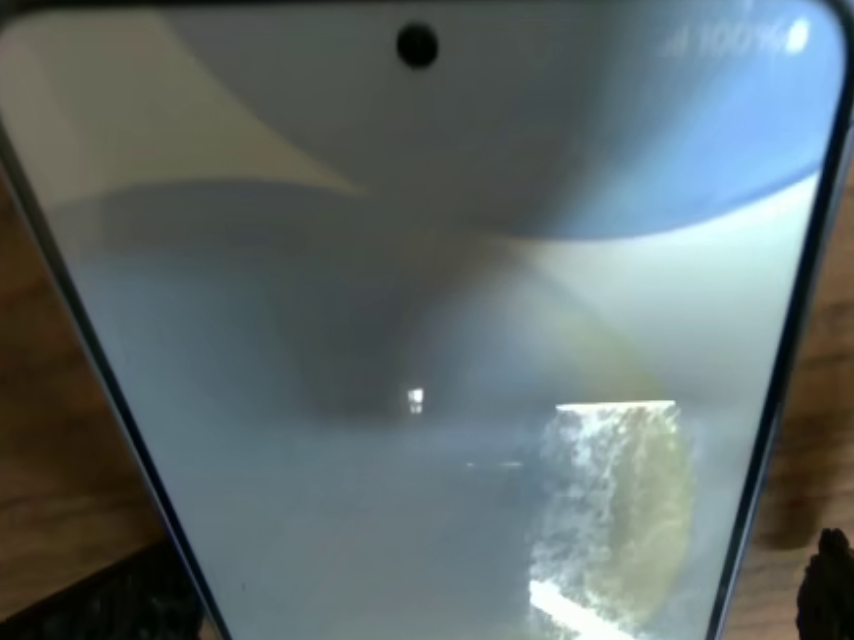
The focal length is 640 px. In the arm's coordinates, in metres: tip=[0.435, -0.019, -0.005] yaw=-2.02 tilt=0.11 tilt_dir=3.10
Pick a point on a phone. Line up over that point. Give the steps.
Phone: pixel (427, 220)
Spot straight below the gripper: (504, 574)
Offset right in the picture ≈ -0.008 m
Offset up in the picture ≈ 0.057 m
Picture right, in the arm's axes = (cos(yaw), sin(yaw)) = (cos(-2.02), sin(-2.02)) = (-0.434, -0.901)
Picture up, in the arm's axes = (-sin(yaw), cos(yaw)) = (0.901, -0.434)
Move = offset right * picture right + offset up * picture up = -0.008 * (-0.434, -0.901) + 0.057 * (0.901, -0.434) = (0.055, -0.018) m
Goal = tip + move = (0.435, -0.019) + (0.055, -0.018) = (0.490, -0.037) m
Distance to move = sqrt(0.055^2 + (-0.018)^2) = 0.058 m
Lined up before moving (within 0.02 m)? 0.058 >= 0.02, so no
